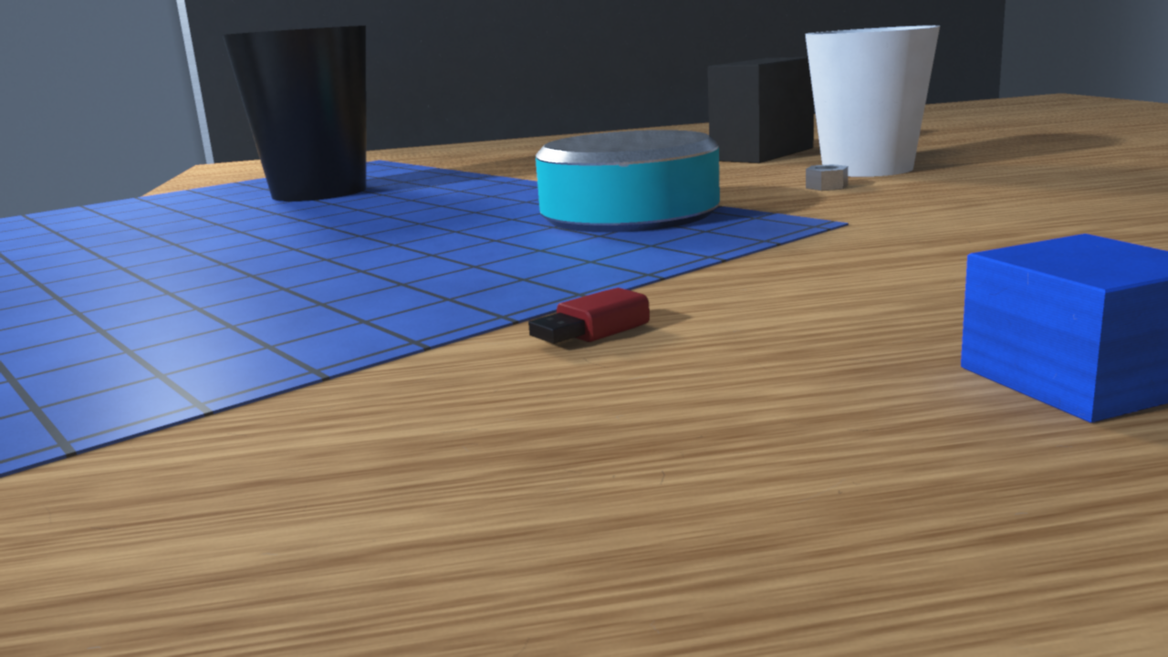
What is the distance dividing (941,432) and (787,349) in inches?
2.47

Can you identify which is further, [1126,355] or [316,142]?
[316,142]

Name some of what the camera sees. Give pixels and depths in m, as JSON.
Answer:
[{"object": "nut", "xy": [827, 177], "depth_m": 0.482}, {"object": "box", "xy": [761, 109], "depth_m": 0.576}]

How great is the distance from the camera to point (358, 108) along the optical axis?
0.55 metres

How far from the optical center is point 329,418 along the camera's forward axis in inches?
9.31

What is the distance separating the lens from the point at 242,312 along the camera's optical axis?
1.088ft

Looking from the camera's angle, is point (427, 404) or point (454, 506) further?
point (427, 404)

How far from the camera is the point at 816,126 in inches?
29.45

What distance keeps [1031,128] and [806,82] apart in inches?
6.87

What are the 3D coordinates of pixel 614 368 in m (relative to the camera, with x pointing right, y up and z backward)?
(0.008, -0.011, -0.257)

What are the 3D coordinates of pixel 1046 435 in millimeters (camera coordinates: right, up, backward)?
(98, -23, -201)

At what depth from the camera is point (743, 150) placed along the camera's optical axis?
1.931ft

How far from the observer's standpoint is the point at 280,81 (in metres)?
0.52

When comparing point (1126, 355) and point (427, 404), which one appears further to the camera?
point (427, 404)

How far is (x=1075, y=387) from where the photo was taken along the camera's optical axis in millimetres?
207

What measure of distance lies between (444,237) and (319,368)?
169 millimetres

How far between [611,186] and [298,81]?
220mm

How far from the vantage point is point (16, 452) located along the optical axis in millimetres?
226
